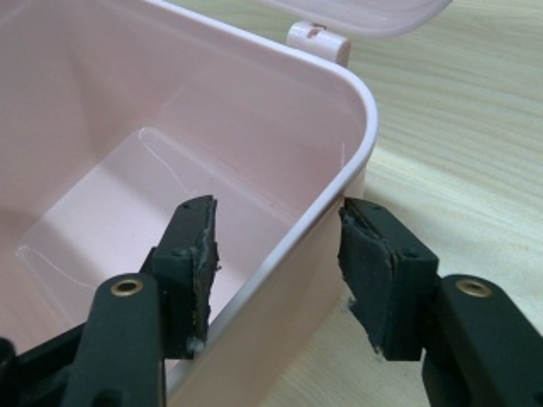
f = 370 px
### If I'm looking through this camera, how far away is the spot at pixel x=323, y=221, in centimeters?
I'd say 9.7 cm.

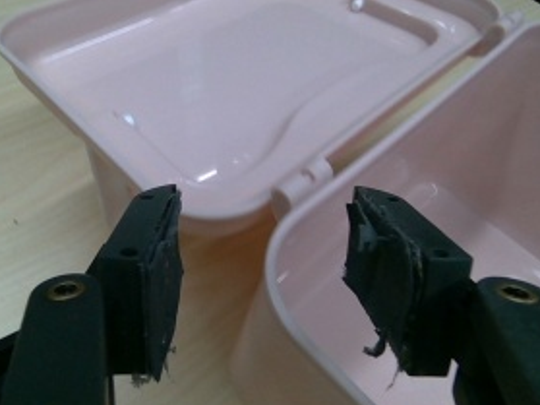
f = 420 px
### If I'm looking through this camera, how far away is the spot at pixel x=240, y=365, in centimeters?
I'd say 19.3 cm.

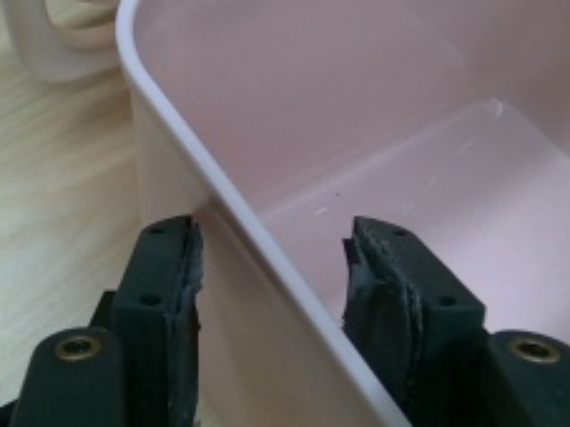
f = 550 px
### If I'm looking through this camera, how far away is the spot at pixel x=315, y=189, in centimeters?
I'd say 23.9 cm.

